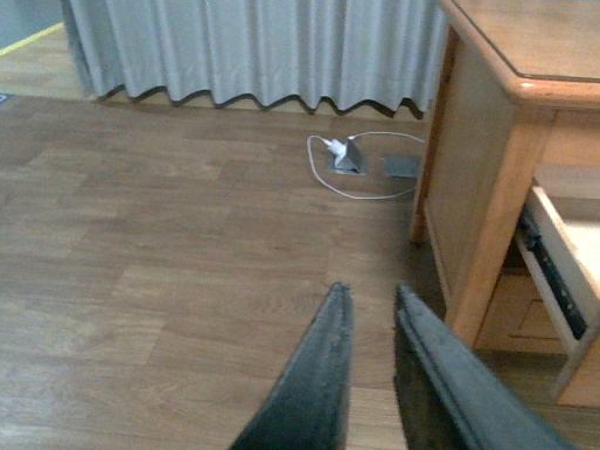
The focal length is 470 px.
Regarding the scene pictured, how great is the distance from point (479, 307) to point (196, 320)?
502 mm

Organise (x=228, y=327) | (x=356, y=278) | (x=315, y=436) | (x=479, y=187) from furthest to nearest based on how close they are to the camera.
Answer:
(x=356, y=278) → (x=228, y=327) → (x=479, y=187) → (x=315, y=436)

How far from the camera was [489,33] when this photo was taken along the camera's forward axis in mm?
529

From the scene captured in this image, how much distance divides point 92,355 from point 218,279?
0.863 ft

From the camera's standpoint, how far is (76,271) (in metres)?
0.966

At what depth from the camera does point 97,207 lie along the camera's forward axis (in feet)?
3.751

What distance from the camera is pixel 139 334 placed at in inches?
33.02

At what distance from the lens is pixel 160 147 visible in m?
1.392

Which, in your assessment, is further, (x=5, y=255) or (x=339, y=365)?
(x=5, y=255)

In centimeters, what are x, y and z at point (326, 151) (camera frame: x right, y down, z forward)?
(7.9, -22.0, 138.7)

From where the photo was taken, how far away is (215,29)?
4.801 ft

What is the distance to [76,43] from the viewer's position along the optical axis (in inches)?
59.83

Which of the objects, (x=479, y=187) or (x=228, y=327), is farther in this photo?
(x=228, y=327)

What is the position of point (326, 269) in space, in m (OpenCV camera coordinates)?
(0.056, 0.092, 0.980)

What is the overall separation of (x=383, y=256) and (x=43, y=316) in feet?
2.209

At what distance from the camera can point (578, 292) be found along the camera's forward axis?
40.0cm

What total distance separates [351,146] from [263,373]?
777mm

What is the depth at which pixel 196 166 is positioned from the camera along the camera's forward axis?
4.288 feet

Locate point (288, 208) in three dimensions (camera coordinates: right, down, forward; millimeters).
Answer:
(-26, -41, 1147)

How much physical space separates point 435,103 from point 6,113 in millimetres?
1440

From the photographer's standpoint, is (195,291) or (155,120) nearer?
(195,291)

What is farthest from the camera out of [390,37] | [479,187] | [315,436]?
[390,37]

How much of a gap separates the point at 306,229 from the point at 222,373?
1.351 feet
